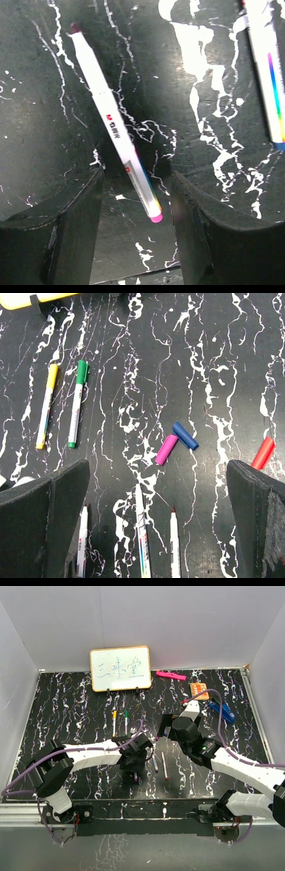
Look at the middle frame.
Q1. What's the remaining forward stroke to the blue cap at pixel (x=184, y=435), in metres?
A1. 0.109 metres from the fingertips.

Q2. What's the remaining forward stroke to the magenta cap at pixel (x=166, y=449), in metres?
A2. 0.097 metres from the fingertips.

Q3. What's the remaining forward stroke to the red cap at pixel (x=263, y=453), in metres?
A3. 0.073 metres from the fingertips.

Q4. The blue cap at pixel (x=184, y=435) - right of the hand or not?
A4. Yes.

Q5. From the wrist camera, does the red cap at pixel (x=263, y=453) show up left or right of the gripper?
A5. The red cap at pixel (x=263, y=453)? right.

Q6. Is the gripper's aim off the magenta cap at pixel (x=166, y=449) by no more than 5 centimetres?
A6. No.

